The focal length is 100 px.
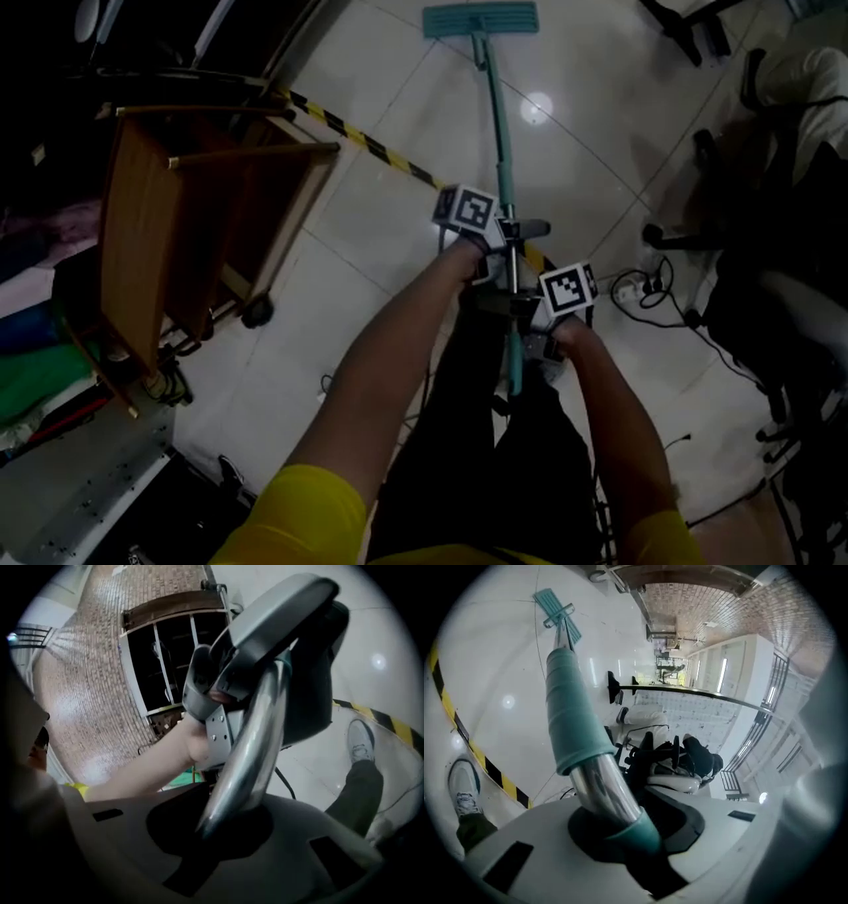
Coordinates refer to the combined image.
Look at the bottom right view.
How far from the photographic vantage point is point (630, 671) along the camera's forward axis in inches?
44.89

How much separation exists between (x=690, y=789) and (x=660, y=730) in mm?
477

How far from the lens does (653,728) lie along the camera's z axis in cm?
81.9

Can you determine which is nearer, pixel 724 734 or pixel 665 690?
pixel 665 690

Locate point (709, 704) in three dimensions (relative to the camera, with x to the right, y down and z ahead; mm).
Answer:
(1131, -454, 1305)

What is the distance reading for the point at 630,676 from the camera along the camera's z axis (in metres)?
1.189

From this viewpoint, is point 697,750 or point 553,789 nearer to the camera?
point 553,789

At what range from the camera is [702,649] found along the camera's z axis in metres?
3.152

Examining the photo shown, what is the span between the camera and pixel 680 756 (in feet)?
2.132

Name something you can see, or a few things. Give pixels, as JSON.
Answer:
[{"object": "shoe", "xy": [463, 788]}]

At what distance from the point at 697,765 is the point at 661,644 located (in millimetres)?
4236

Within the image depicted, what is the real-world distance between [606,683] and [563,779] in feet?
2.418

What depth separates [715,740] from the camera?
1.607m

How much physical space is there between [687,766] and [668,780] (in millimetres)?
179

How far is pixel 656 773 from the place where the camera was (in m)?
0.570

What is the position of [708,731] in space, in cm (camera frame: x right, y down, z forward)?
(129.7, -5.2, 155.3)

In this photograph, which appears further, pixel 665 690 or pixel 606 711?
pixel 606 711

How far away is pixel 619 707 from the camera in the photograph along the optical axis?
3.382ft
